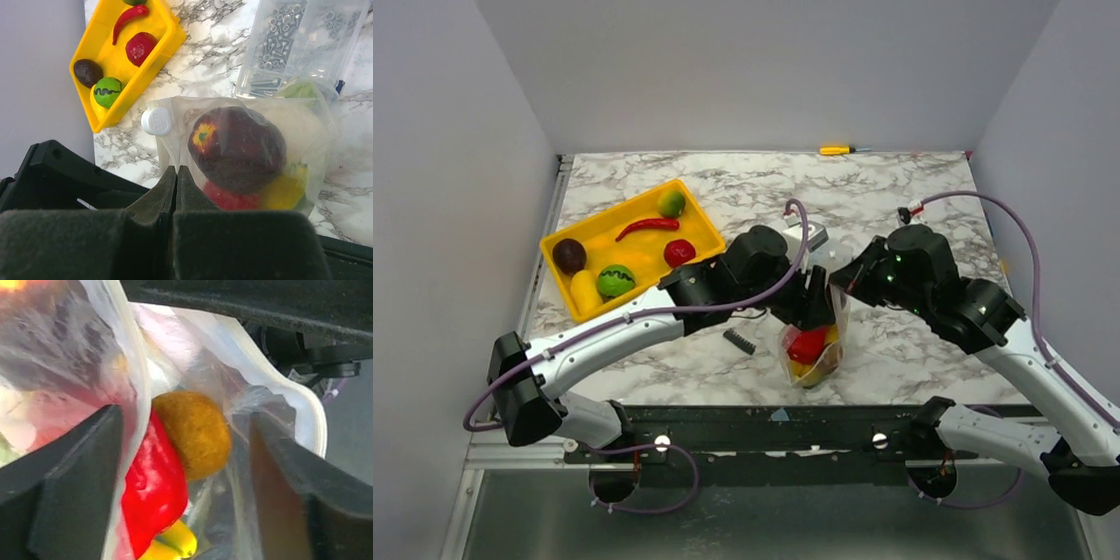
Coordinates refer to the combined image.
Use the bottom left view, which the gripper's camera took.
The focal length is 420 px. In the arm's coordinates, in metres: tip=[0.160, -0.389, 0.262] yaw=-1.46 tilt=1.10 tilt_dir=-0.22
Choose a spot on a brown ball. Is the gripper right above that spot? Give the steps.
Brown ball: pixel (192, 433)
Where the gripper would land: (41, 423)
Gap right in the image ≈ 0.038 m
Gap up in the image ≈ -0.005 m
Image right, in the arm's axes = (cos(yaw), sin(yaw)) = (cos(-1.46), sin(-1.46)) = (0.111, -0.994)
Image up, in the arm's axes = (-sin(yaw), cos(yaw)) = (0.994, 0.111)
Move = gap right × image right + gap up × image up = 0.038 × (0.111, -0.994) + (-0.005) × (0.994, 0.111) = (-0.001, -0.038) m
Target = tip + move = (0.160, -0.389) + (-0.001, -0.038) = (0.159, -0.427) m
Length of the move = √((-0.001)² + (-0.038)²) = 0.038 m
Lined up (within 0.02 m)? 0.038 ≥ 0.02, so no
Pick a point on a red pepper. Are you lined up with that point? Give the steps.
Red pepper: pixel (150, 481)
Where the gripper would land: (41, 423)
Gap right in the image ≈ 0.012 m
Gap up in the image ≈ -0.027 m
Image right, in the arm's axes = (cos(yaw), sin(yaw)) = (cos(-1.46), sin(-1.46)) = (0.111, -0.994)
Image up, in the arm's axes = (-sin(yaw), cos(yaw)) = (0.994, 0.111)
Move = gap right × image right + gap up × image up = 0.012 × (0.111, -0.994) + (-0.027) × (0.994, 0.111) = (-0.026, -0.015) m
Target = tip + move = (0.160, -0.389) + (-0.026, -0.015) = (0.134, -0.404) m
Length of the move = √((-0.026)² + (-0.015)²) = 0.030 m
Lined up (within 0.02 m)? 0.030 ≥ 0.02, so no
